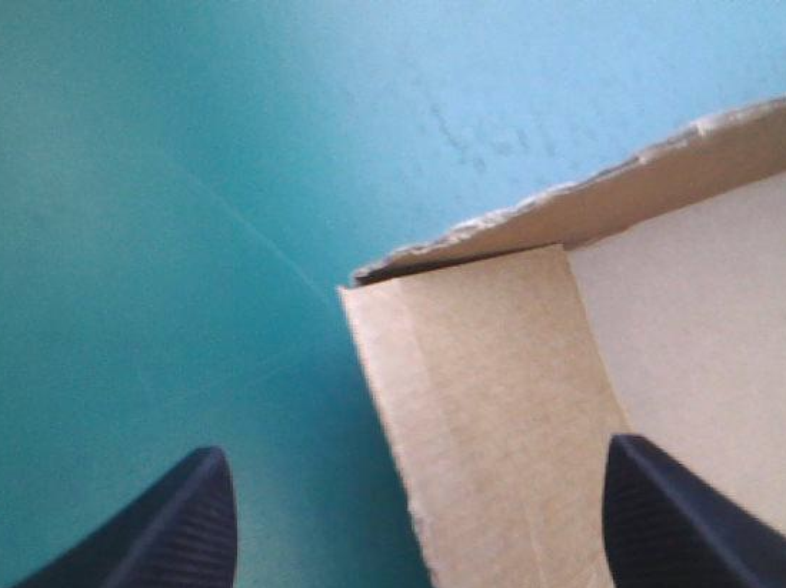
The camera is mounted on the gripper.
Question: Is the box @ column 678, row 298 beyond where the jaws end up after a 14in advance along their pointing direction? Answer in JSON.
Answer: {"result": false}

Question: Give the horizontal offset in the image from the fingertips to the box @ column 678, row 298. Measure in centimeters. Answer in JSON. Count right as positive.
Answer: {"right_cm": 10.0}

